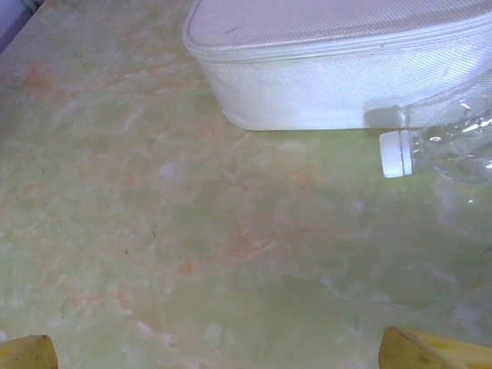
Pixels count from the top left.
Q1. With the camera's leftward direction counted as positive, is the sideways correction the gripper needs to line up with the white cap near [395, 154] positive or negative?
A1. Negative

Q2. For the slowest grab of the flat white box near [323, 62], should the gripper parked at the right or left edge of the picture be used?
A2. Left

